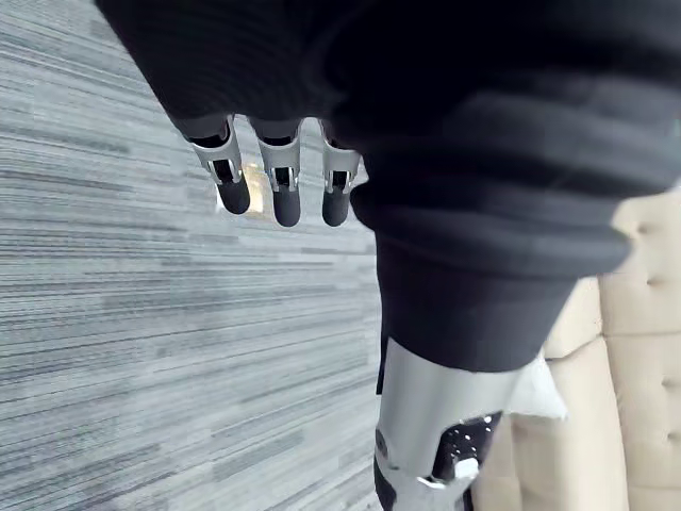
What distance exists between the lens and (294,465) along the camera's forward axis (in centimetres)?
70.8

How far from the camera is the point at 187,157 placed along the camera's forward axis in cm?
60.8

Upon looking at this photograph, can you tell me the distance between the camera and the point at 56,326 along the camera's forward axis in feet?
1.51

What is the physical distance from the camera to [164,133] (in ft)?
1.91

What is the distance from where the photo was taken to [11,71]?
449 mm

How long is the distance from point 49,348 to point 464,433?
594mm

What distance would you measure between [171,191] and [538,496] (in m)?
1.34

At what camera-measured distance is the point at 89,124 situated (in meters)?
0.51

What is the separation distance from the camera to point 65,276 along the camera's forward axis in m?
0.47

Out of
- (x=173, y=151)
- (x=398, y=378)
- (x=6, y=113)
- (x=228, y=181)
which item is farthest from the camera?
(x=173, y=151)

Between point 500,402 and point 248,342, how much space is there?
25.73 inches

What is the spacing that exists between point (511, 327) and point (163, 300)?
61.5cm

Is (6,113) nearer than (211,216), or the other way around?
(6,113)

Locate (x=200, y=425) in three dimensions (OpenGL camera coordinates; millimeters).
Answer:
(-269, -291, -586)

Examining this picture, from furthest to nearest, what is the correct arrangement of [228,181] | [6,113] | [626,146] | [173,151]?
1. [173,151]
2. [6,113]
3. [228,181]
4. [626,146]

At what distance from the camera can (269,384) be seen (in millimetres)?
690

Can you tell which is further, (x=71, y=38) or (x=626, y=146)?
(x=71, y=38)

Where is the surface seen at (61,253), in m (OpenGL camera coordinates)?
(-0.423, 0.017, -0.473)

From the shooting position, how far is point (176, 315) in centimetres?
57.5

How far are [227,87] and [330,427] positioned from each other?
829 mm

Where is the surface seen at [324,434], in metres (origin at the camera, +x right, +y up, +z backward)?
(-0.059, -0.405, -0.768)

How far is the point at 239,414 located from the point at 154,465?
6.07 inches

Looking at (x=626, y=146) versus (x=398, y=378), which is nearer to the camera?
(x=626, y=146)
